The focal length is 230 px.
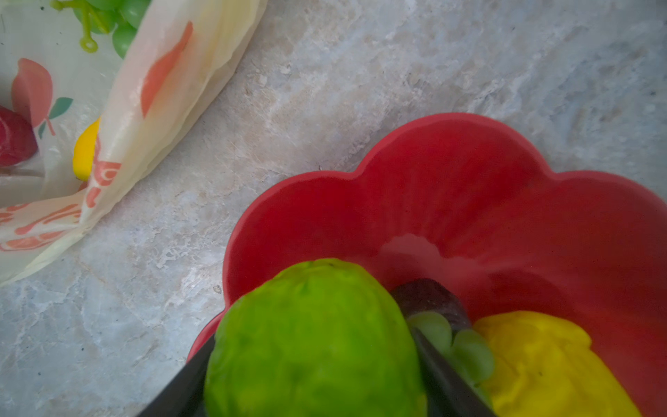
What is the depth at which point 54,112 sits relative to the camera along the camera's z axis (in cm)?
16.3

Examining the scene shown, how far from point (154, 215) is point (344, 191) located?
14.2 centimetres

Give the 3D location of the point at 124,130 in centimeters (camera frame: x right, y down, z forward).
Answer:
(-7.6, -2.9, 9.1)

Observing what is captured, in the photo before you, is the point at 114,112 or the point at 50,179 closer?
the point at 114,112

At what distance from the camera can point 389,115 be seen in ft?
0.499

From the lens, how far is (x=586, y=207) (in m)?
0.109

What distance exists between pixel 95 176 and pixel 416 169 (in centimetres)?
14.5

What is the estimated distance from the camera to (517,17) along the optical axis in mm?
142

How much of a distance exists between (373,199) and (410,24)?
0.354ft

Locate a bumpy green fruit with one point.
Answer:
(310, 325)

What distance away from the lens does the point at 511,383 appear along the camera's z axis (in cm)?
10.8

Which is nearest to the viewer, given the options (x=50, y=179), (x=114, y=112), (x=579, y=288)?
(x=114, y=112)

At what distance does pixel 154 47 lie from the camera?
84 mm

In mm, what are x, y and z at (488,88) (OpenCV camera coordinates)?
(107, -71, 147)

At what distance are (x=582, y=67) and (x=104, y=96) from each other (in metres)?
0.309

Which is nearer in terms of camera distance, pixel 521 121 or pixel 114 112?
pixel 114 112

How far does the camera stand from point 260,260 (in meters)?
0.126

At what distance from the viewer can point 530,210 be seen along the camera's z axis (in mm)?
119
